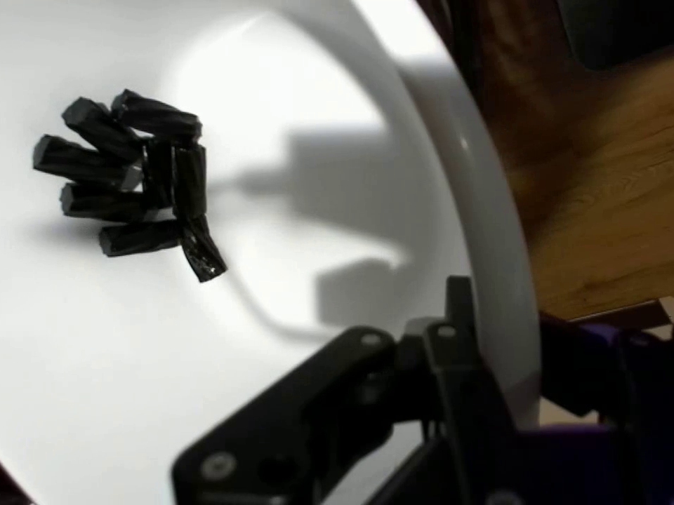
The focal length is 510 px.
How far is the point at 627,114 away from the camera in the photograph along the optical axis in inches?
47.75

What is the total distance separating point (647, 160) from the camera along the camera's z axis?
126.0 centimetres

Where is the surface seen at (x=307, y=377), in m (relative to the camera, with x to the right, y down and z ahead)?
(-0.006, 0.025, 0.105)

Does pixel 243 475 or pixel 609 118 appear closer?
pixel 243 475

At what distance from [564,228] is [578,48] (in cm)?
110.7

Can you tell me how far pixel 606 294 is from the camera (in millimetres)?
1480

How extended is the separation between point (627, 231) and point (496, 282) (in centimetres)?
146.1

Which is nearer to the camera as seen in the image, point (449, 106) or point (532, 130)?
point (449, 106)

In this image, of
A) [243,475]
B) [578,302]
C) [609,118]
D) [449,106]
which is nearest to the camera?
[243,475]

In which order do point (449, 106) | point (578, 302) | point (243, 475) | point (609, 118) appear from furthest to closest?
point (578, 302), point (609, 118), point (449, 106), point (243, 475)

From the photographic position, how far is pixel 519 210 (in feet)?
4.483

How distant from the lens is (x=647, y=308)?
146.9cm

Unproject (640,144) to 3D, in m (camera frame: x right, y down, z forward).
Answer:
(0.762, -0.271, 1.243)

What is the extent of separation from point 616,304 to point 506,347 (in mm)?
1596

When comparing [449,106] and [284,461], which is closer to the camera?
[284,461]

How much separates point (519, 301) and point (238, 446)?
2.74 inches

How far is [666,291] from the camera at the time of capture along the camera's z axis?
1.441m

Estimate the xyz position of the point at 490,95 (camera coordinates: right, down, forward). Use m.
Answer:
(0.373, -0.384, 1.230)

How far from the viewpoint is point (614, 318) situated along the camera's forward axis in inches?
59.07

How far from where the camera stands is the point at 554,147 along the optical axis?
1269mm

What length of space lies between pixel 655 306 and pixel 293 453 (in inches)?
65.81

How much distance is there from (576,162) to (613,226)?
22.8 centimetres

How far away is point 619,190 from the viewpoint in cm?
130.6
